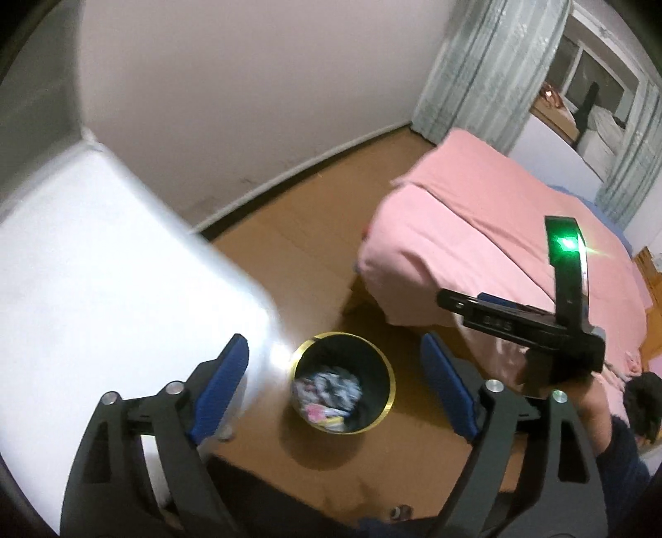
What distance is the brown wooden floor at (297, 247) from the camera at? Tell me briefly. Estimated at 103.4 centimetres.
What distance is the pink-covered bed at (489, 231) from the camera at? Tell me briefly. Estimated at 73.2 centimetres.
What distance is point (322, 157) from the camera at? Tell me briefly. Estimated at 133.8 centimetres.
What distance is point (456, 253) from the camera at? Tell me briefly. Estimated at 57.7 centimetres.
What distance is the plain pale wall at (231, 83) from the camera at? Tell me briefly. Estimated at 56.2 centimetres.
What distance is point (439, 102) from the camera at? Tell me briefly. Estimated at 206.5 centimetres.
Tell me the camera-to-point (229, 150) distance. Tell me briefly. Roughly 75.2 centimetres.
